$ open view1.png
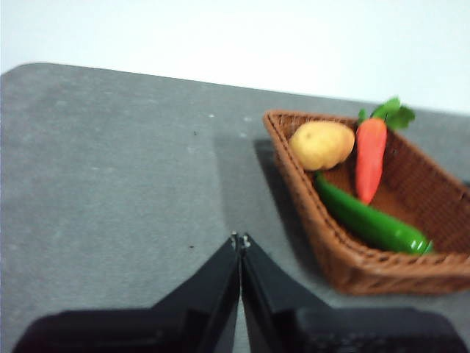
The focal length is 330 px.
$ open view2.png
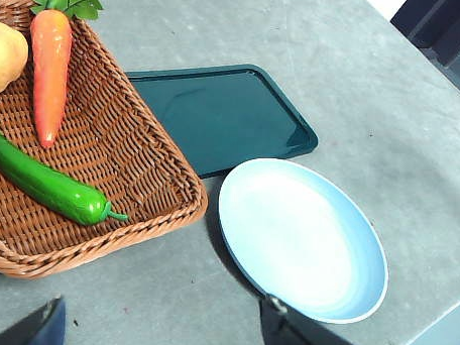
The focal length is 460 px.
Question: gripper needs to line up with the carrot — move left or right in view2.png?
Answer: Left

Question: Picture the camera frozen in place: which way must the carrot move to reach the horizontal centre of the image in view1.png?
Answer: Left

